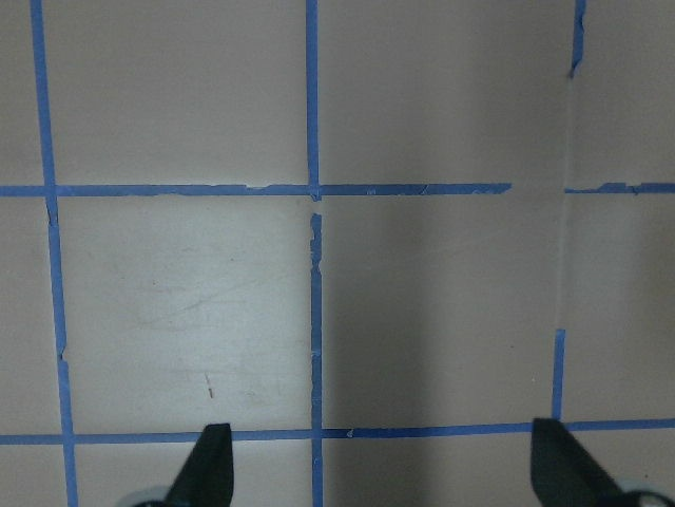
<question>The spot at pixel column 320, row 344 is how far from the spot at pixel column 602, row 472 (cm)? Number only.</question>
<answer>37.1</answer>
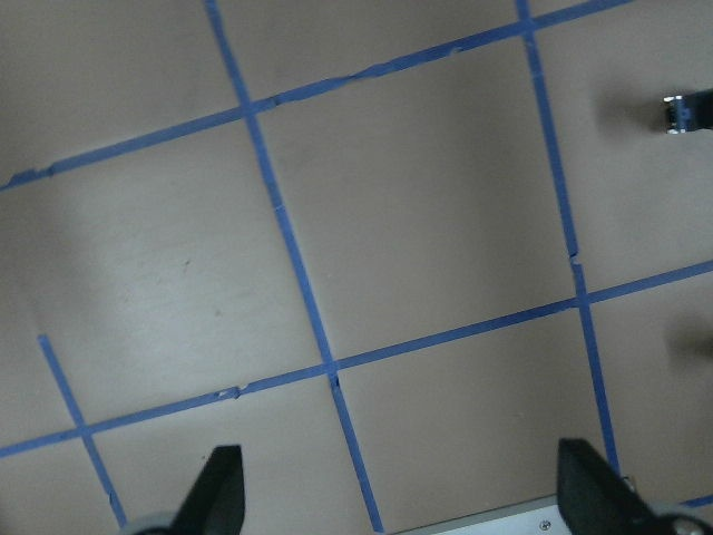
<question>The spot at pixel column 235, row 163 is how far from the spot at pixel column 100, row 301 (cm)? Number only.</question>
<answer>17.6</answer>
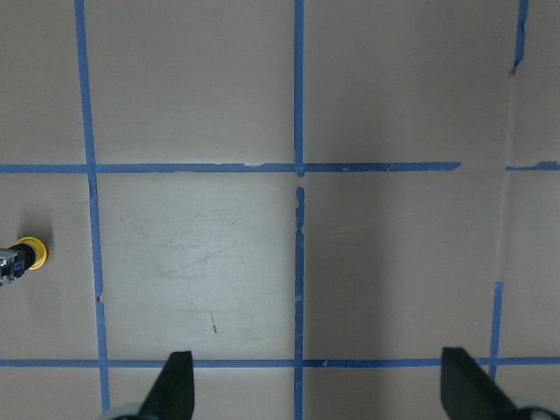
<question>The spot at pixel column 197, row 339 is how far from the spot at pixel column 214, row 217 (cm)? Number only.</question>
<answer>15.2</answer>
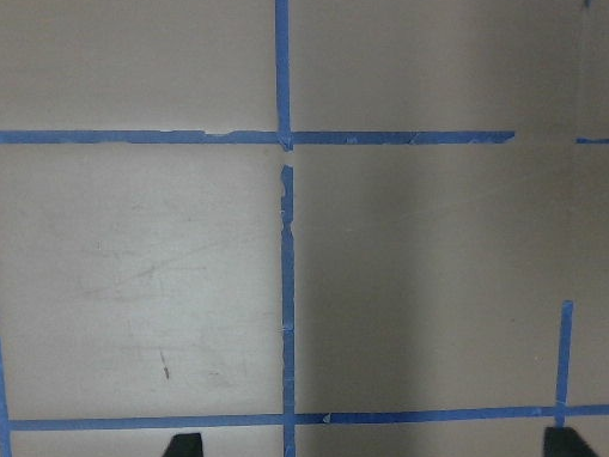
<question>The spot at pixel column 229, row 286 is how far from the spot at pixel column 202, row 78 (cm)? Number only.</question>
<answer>16.7</answer>
